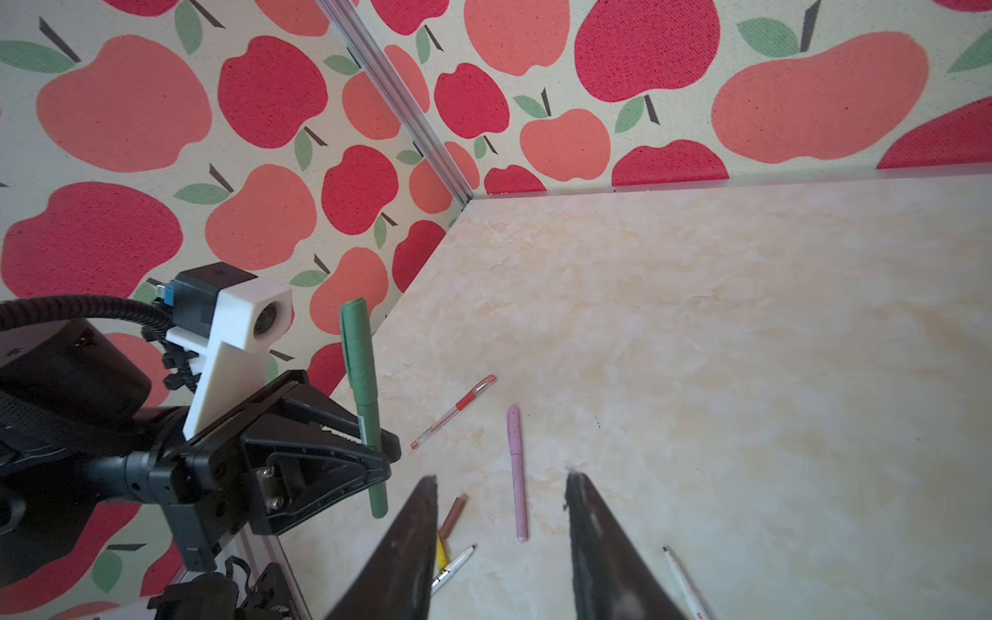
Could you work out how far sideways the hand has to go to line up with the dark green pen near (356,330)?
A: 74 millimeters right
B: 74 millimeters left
B
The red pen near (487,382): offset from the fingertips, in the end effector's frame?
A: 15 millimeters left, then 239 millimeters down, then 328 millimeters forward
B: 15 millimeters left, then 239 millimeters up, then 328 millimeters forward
A
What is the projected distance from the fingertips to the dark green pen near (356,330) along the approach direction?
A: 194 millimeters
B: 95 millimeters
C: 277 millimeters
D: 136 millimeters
B
